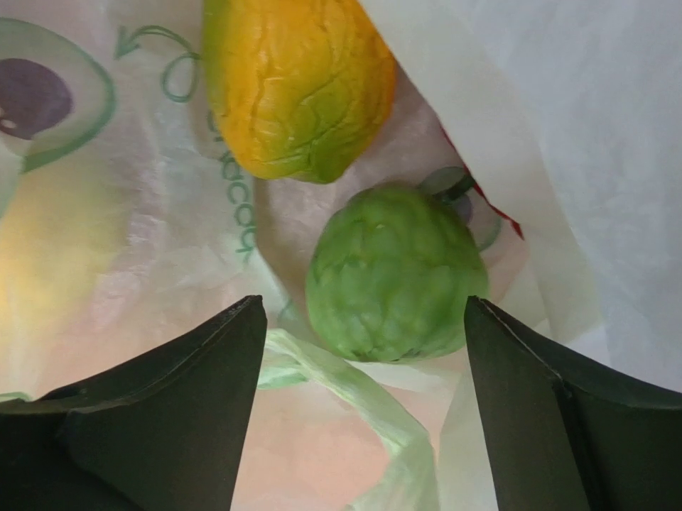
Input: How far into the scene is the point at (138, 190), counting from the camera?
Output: about 184 millimetres
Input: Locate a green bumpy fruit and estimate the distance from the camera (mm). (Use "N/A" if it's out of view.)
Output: (396, 275), 149 millimetres
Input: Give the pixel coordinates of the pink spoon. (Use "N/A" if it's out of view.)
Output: N/A
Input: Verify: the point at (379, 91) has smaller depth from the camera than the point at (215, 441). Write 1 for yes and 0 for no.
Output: 0
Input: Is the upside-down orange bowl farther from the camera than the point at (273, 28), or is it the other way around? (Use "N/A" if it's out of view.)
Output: N/A
